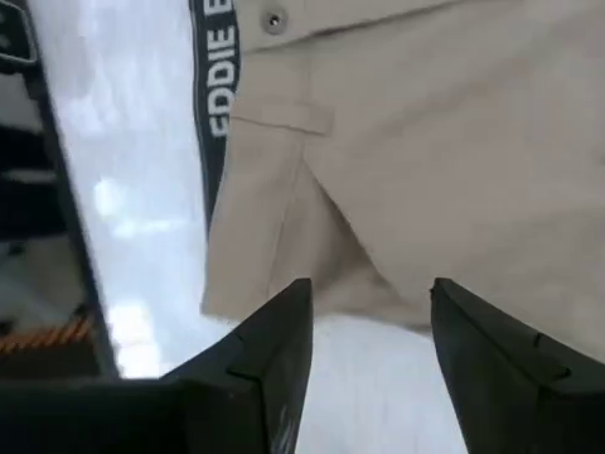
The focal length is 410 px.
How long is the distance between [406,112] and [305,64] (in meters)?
0.07

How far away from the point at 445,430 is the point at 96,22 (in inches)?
15.29

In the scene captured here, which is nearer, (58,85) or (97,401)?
(97,401)

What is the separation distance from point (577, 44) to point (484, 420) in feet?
0.78

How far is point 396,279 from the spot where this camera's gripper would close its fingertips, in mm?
142

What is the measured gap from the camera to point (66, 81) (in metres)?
0.33

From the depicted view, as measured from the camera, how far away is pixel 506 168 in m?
0.23

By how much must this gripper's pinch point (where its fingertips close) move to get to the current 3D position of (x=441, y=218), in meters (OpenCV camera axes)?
(0.063, -0.024, 0.126)

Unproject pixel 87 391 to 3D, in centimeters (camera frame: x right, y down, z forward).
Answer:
(-1.9, 1.4, 3.6)

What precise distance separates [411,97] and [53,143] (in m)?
0.28

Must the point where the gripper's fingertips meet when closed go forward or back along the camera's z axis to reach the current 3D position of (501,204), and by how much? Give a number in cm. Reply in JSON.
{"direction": "forward", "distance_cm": 11.5}

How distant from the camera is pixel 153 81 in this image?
0.31m

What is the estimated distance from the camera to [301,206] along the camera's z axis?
0.868 ft

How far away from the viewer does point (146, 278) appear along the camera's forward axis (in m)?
0.33

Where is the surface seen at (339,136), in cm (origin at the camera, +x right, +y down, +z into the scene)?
(2.4, -5.8, 26.3)

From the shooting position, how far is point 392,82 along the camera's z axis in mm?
249

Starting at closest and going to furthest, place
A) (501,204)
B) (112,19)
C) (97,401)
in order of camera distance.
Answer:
(97,401) → (501,204) → (112,19)

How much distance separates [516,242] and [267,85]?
18.4cm

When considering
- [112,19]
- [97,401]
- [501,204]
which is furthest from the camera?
[112,19]

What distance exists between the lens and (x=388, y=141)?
0.25 m

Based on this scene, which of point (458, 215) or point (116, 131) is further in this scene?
point (116, 131)

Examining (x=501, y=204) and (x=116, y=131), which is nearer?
(x=501, y=204)

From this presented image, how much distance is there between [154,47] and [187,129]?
6.4cm

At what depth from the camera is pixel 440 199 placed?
0.777 ft

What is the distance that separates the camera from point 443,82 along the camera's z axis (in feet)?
0.79

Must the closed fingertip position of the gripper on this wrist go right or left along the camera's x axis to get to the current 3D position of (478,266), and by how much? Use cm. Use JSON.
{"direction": "right", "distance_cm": 8.3}

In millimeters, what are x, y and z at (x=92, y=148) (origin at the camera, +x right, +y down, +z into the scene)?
(-164, -62, 331)
